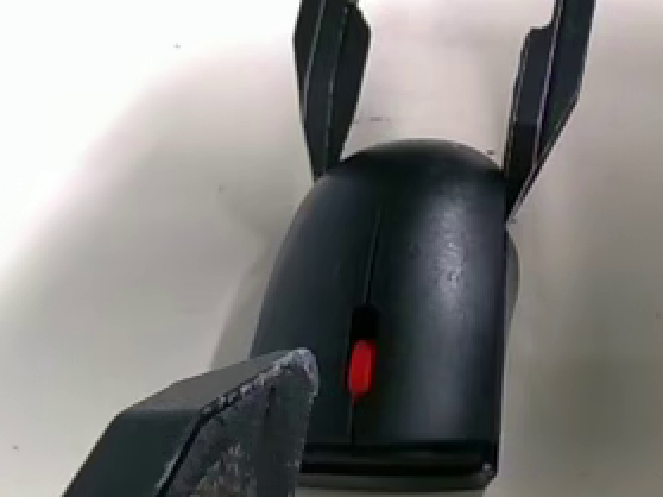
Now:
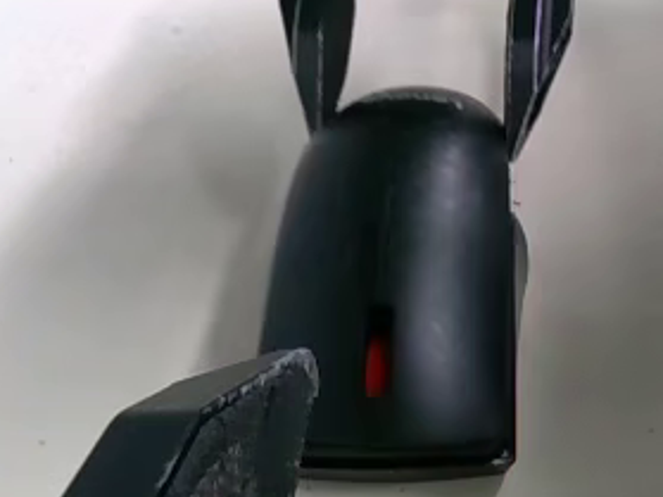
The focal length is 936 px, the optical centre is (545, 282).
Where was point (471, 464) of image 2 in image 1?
[454, 475]
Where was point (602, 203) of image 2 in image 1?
[600, 223]
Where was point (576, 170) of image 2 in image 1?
[575, 190]
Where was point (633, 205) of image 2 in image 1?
[631, 227]
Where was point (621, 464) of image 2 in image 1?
[613, 483]
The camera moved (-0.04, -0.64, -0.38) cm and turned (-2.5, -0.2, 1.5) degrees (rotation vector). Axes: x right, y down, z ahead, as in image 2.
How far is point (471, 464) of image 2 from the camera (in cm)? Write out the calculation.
Same point in image 1: (454, 475)
Lens distortion: small
With the camera's turn undone = (454, 475) rotated by (2.5, 0.2, -1.5) degrees = (463, 435)
Disparity in y = 435 - 464 = -29 px
Pixels from centre = 435 - 282 = 153 px
Depth = (focal length * move down - pixels from centre * move ahead) / disparity = (936 * (-0.64) - 153 * (-0.38)) / (-29) = (-599.04 - (-58.14)) / (-29) = -540.9 / (-29) = 18.7 cm
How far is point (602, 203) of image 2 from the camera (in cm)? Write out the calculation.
Same point in image 1: (600, 223)
Lens distortion: small
With the camera's turn undone = (600, 223) rotated by (2.5, 0.2, -1.5) degrees = (601, 180)
Disparity in y = 180 - 203 = -23 px
Pixels from centre = 180 - 282 = -102 px
Depth = (focal length * move down - pixels from centre * move ahead) / disparity = (936 * (-0.64) - (-102) * (-0.38)) / (-23) = (-599.04 - 38.76) / (-23) = -637.8 / (-23) = 27.7 cm
